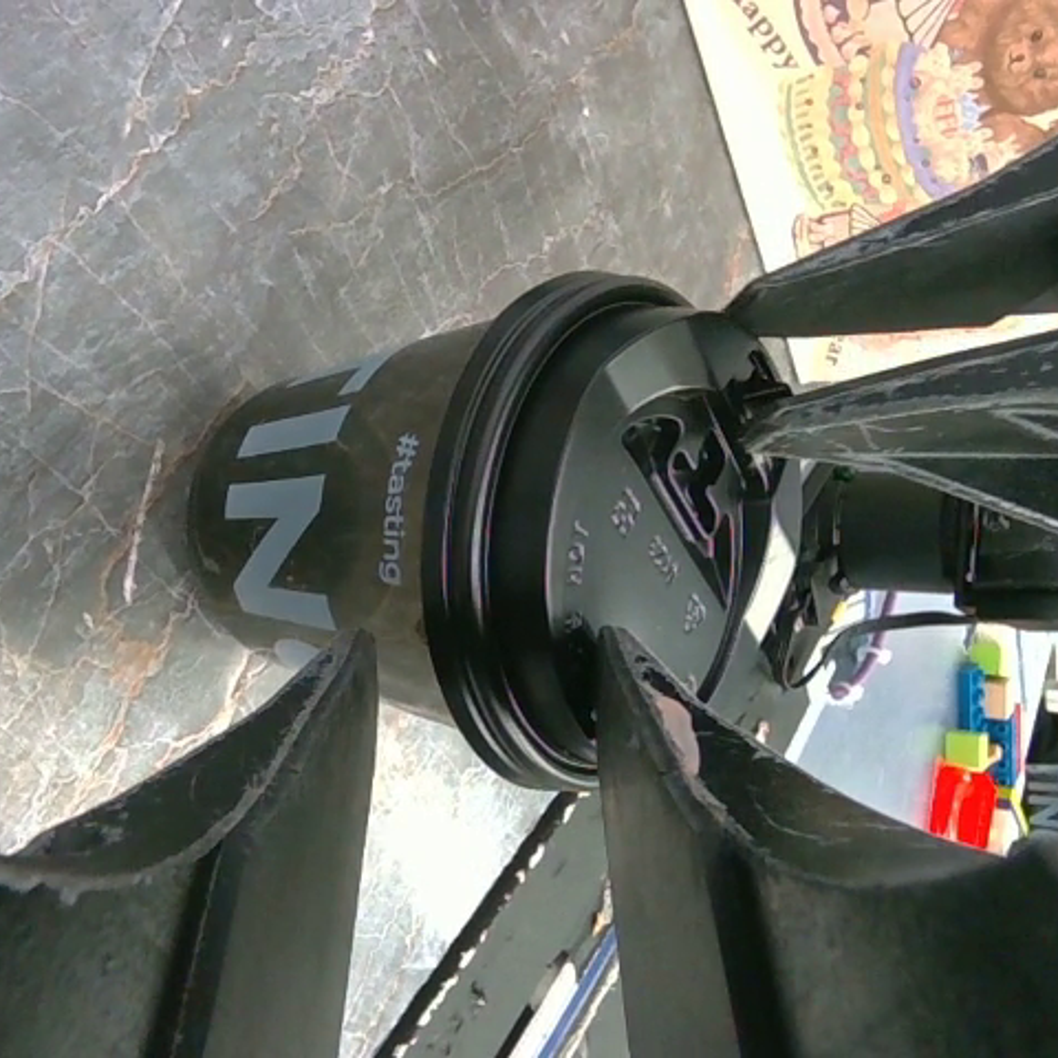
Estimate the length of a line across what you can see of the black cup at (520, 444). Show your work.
Actual size ≈ 7.8 cm
Endpoints: (390, 702), (607, 276)
Size in the image = sqrt((607 - 390)^2 + (702 - 276)^2) = 478 px
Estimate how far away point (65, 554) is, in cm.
18.6
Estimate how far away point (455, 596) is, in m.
0.14
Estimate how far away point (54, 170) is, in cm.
18.2
